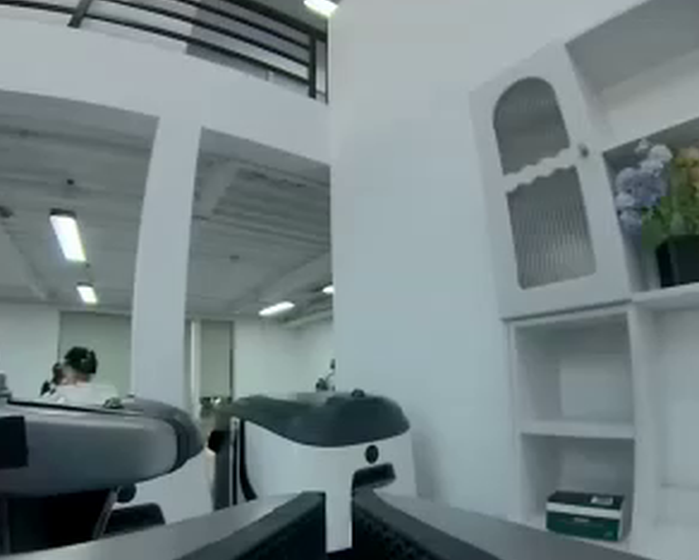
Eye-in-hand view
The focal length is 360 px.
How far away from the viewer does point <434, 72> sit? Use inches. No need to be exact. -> around 57 in
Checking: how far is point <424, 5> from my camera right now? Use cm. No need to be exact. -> around 155 cm
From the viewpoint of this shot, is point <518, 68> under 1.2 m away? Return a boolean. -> true
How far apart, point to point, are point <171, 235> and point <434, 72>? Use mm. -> around 1333 mm
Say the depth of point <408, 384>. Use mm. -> around 1364 mm
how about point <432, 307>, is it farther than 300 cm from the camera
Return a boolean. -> false
